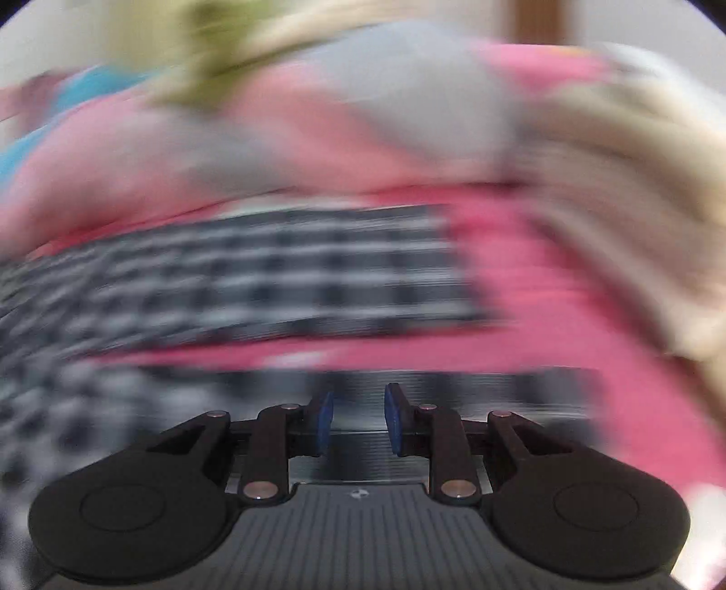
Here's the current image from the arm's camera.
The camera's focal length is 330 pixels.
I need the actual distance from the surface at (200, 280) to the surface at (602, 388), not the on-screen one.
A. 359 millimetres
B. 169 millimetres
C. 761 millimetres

A

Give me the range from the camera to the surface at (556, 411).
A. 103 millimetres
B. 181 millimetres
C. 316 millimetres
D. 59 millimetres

B

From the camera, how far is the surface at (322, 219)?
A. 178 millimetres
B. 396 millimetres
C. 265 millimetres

B

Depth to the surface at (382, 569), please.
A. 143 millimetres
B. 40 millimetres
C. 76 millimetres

B

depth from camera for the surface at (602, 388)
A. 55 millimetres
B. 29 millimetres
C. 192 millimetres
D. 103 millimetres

C

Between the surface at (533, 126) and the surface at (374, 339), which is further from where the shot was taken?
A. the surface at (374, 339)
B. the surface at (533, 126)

B

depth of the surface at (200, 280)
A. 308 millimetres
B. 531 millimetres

A

